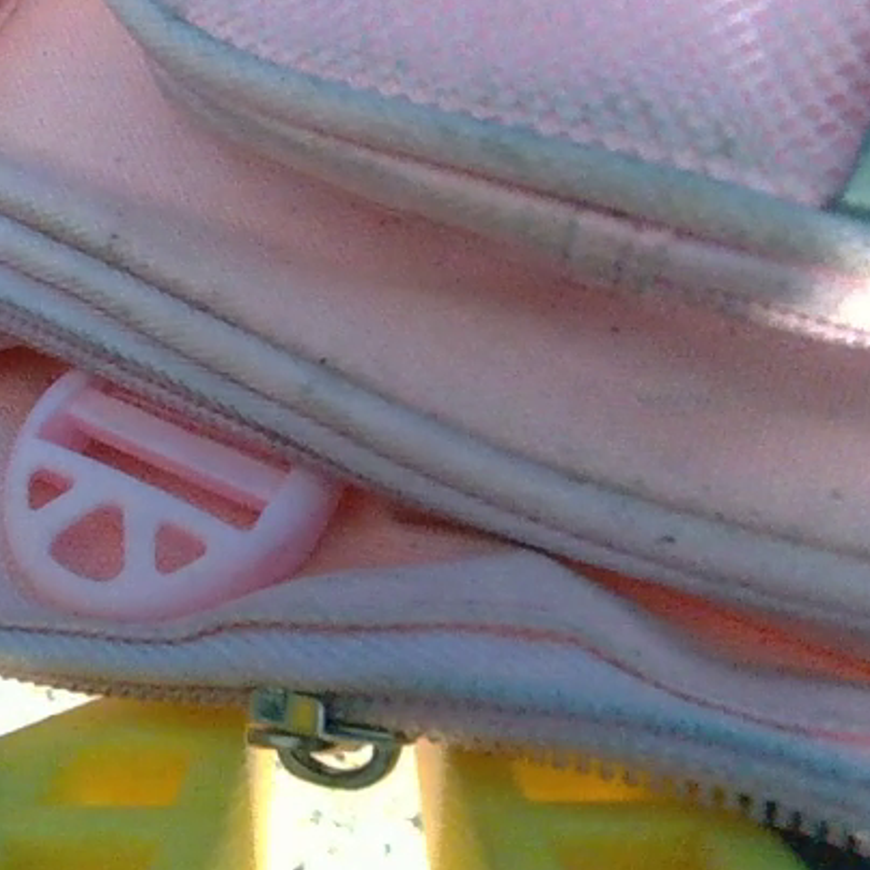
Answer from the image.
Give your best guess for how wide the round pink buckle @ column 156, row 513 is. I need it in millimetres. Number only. 18
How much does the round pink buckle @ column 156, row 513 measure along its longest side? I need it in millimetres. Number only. 28
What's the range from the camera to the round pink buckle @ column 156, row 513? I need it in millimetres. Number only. 75
